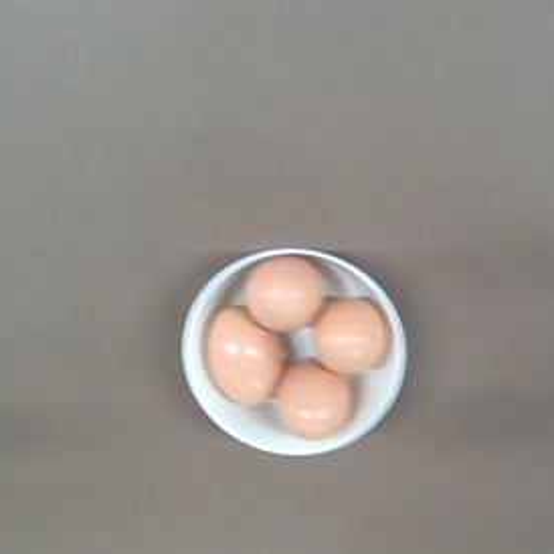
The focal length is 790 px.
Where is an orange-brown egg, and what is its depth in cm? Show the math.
Position in the image: (318, 401)
Opposite edges: (279, 386), (348, 420)
Size in the image = sqrt((348 - 279)**2 + (420 - 386)**2) = 77 px
Real size ~ 4.3 cm
Distance = focal length * real size / size in the image = 790 * 4.3 / 77 = 44.1 cm
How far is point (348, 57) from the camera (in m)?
0.411
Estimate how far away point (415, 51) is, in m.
0.411
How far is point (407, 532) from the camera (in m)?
0.525
